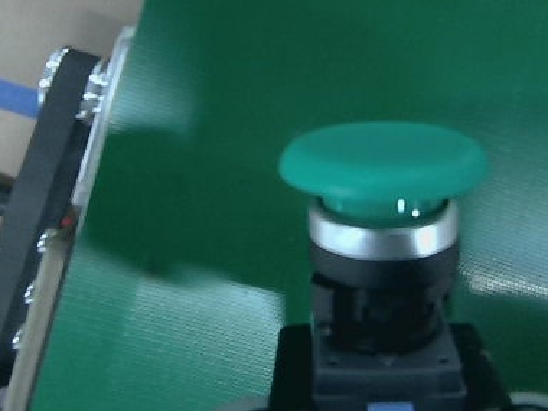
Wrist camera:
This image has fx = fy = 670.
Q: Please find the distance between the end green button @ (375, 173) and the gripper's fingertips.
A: Approximately 6.1 cm.
